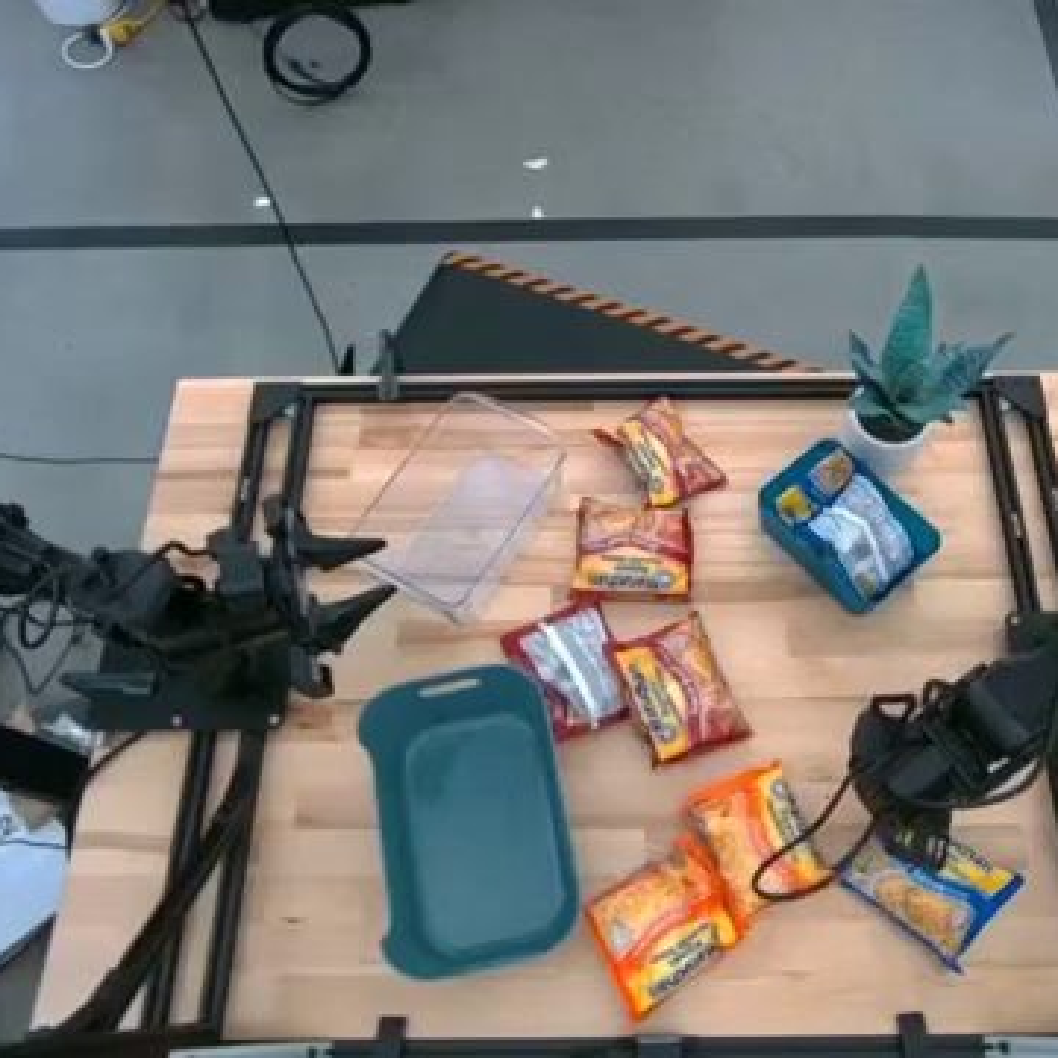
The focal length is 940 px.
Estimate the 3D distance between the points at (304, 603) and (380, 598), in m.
0.068
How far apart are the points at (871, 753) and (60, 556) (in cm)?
76.1
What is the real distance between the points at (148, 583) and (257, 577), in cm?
7.8
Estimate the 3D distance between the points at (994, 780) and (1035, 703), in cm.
7.2
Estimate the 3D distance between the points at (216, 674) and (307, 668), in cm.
21.1
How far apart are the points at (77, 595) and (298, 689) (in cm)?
23.4
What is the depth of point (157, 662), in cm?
89.2
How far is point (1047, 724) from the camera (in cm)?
70.8
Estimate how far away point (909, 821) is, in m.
0.756
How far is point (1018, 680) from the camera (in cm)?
72.0
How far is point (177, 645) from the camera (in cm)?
78.8
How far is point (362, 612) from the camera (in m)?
0.805
